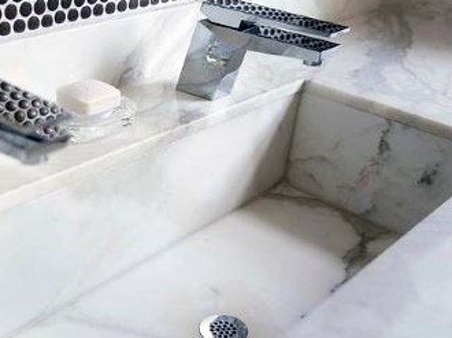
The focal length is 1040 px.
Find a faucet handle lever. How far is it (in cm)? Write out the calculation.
Pixel: (266, 18)
Opposite edges: (202, 7), (348, 30)
Span in pixels = √((348 − 202)² + (30 − 7)²) = 148 px
True span ≈ 18.2 cm
Distance = focal length × true span / span in pixels = 1040 × 18.2 / 148 = 127.9 cm
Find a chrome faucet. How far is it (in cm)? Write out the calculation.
Pixel: (245, 37)
Opposite edges: (185, 59), (345, 26)
Span in pixels = √((345 − 185)² + (59 − 26)²) = 163 px
True span ≈ 20.2 cm
Distance = focal length × true span / span in pixels = 1040 × 20.2 / 163 = 128.9 cm
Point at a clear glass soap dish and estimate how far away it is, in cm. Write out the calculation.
Pixel: (102, 122)
Opposite edges: (69, 133), (136, 111)
Span in pixels = √((136 − 69)² + (133 − 111)²) = 71 px
True span ≈ 8.1 cm
Distance = focal length × true span / span in pixels = 1040 × 8.1 / 71 = 118.6 cm
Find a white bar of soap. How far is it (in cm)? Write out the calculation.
Pixel: (88, 97)
Opposite edges: (58, 97), (121, 97)
Span in pixels = 121 − 58 = 63 px
True span ≈ 7.0 cm
Distance = focal length × true span / span in pixels = 1040 × 7.0 / 63 = 115.6 cm
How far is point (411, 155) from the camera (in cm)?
136.7
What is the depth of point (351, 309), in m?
0.963
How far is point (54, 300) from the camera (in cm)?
118.3
